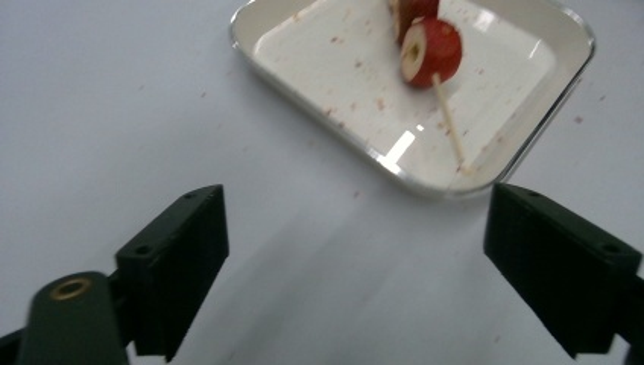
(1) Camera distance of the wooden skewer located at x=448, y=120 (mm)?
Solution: 161 mm.
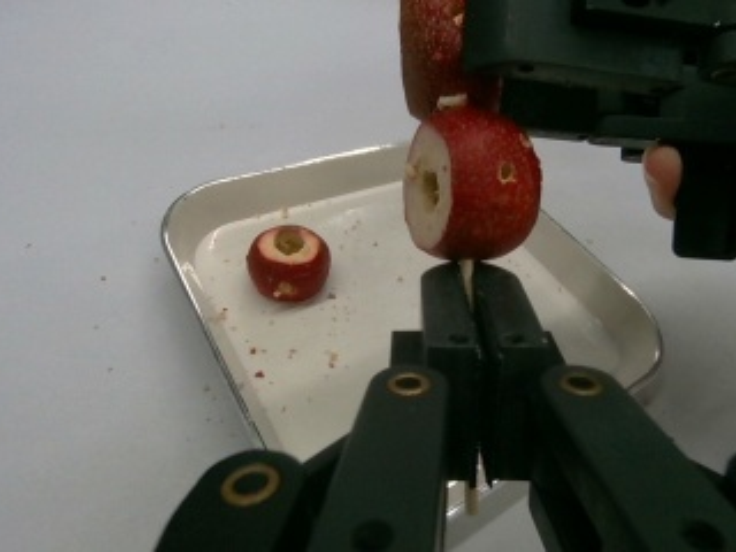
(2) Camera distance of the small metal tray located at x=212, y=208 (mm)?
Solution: 204 mm.
